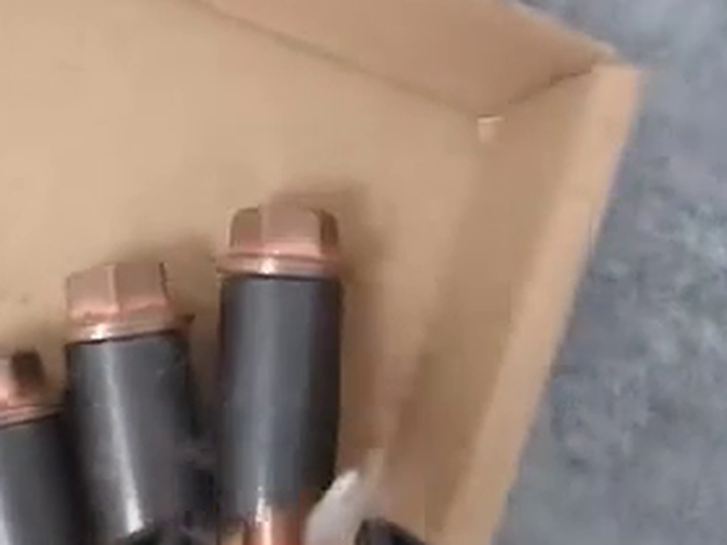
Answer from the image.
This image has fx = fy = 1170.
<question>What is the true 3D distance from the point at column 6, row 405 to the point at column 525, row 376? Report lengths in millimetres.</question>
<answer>80 millimetres.</answer>
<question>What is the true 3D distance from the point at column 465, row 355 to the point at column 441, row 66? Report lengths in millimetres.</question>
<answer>50 millimetres.</answer>
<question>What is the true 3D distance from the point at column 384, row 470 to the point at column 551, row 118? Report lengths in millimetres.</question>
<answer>66 millimetres.</answer>
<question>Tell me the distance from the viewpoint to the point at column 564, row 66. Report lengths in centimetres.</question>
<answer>18.8 centimetres.</answer>
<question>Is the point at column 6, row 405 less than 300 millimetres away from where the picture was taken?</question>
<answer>Yes.</answer>
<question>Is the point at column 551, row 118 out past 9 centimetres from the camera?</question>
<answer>Yes.</answer>
